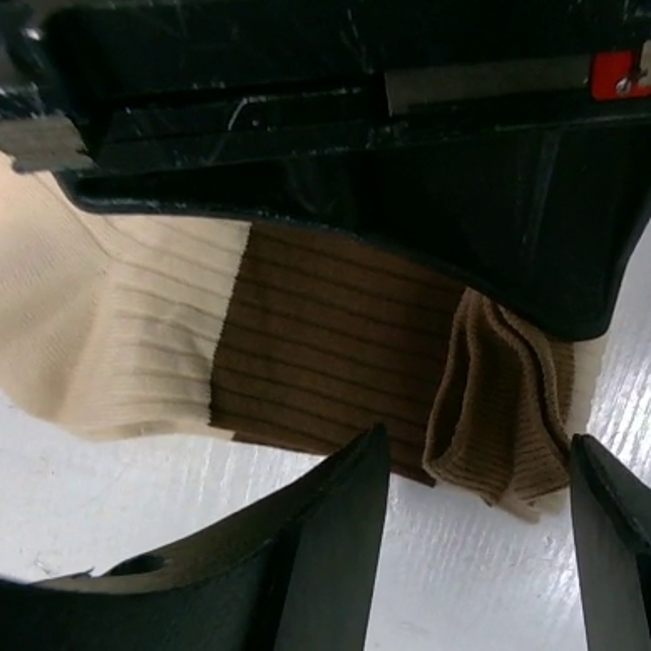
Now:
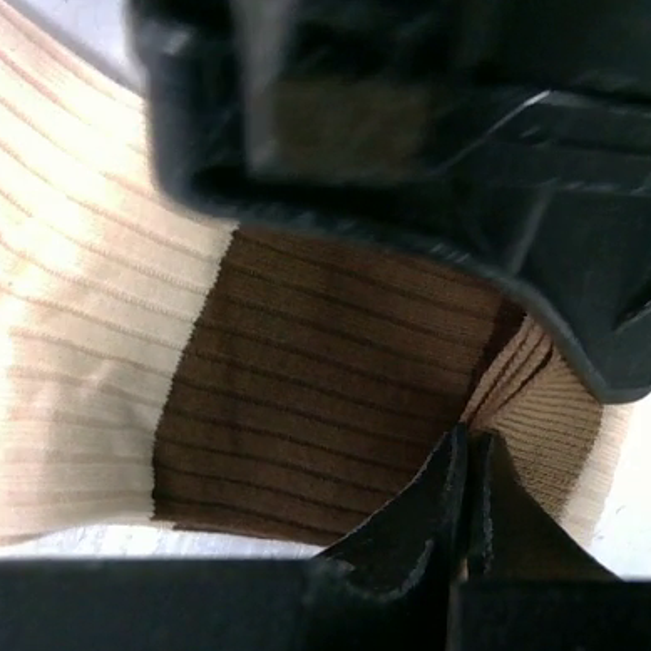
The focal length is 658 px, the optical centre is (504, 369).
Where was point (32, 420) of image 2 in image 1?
[127, 346]
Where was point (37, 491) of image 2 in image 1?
[128, 394]
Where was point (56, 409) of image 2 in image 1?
[141, 337]
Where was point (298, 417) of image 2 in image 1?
[315, 351]
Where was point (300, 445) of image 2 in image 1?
[318, 375]
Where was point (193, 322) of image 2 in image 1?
[234, 276]
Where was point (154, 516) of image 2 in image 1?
[211, 422]
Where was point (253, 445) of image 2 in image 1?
[283, 375]
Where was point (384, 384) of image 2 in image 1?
[380, 323]
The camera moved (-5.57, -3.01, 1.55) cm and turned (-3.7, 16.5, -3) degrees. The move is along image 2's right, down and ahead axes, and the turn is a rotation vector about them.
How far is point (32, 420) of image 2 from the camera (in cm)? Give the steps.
In image 1: (127, 346)
Lens distortion: too large to triangulate
Depth ≈ 11.6 cm
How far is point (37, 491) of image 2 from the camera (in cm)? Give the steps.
In image 1: (128, 394)
Lens distortion: too large to triangulate
Depth ≈ 11.6 cm
